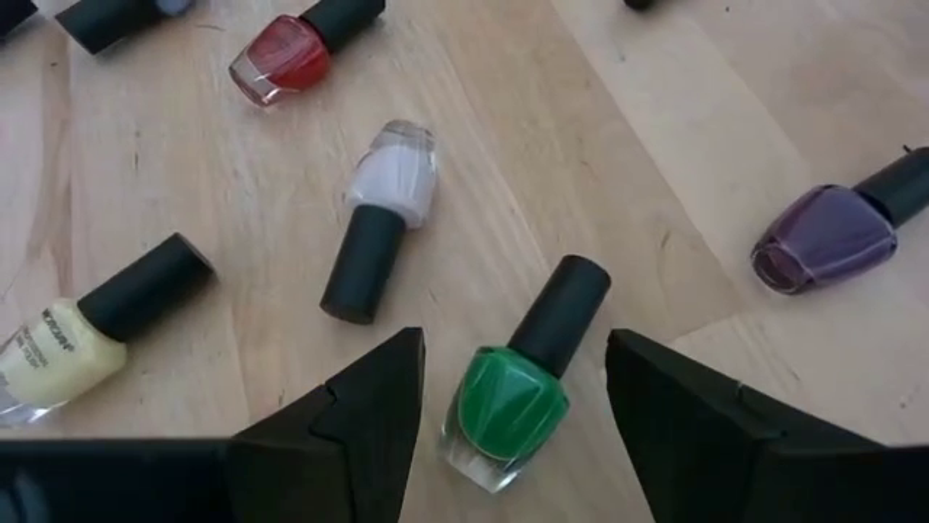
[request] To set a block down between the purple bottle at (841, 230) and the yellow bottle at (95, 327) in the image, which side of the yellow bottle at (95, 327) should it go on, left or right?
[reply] right
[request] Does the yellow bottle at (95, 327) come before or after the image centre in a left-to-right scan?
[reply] before
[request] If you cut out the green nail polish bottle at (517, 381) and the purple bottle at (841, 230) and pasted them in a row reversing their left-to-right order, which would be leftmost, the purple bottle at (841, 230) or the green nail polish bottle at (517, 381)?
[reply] the purple bottle
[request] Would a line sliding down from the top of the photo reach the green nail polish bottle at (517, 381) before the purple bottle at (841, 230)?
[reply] no
